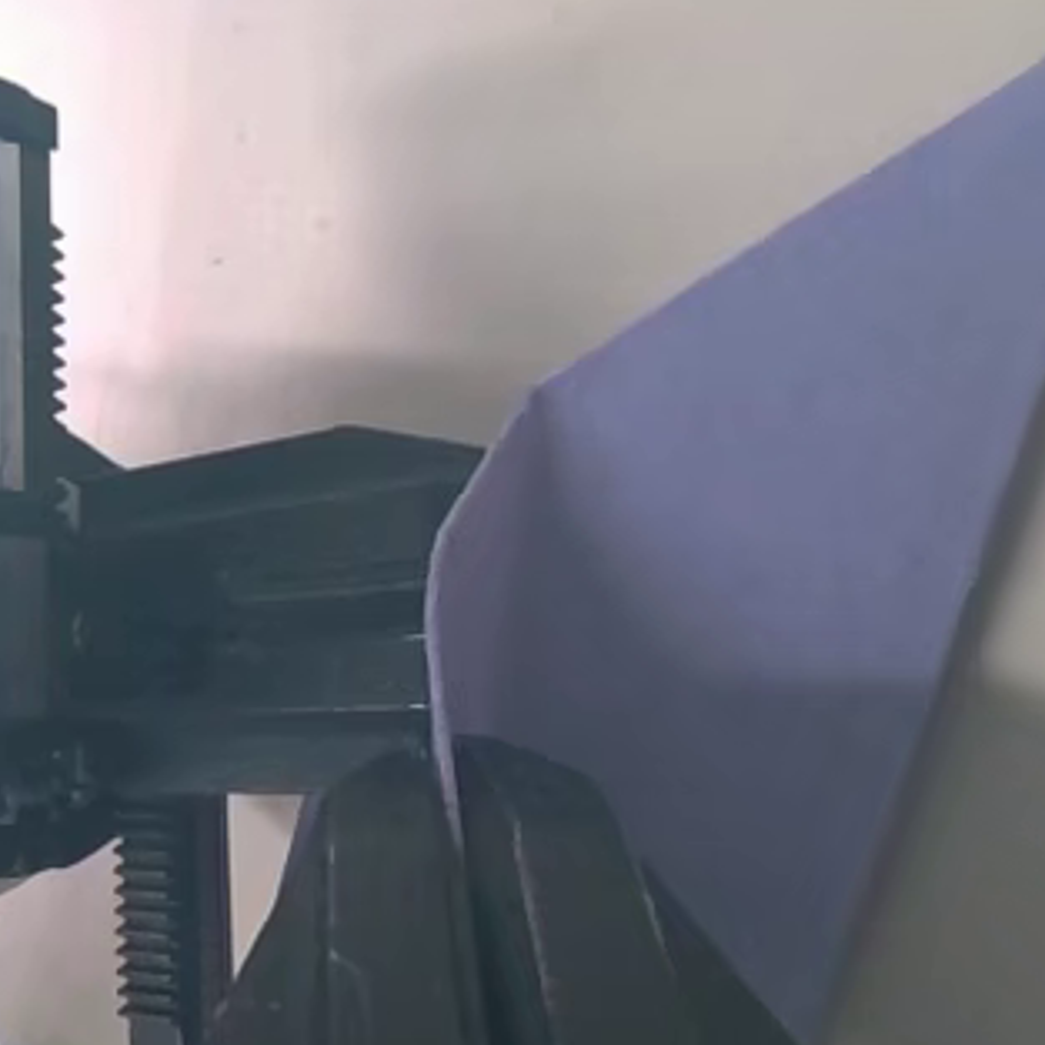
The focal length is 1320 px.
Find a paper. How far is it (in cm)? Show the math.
Position in the image: (709, 569)
Opposite edges: (577, 366), (992, 513)
Size in the image = √((992 - 577)² + (513 - 366)²) = 440 px
Real size ≈ 3.5 cm
Distance from the camera = focal length · real size / size in the image = 1320 · 3.5 / 440 = 10.5 cm
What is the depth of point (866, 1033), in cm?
10.1
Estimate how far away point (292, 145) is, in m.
0.197
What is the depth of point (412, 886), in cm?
7.2
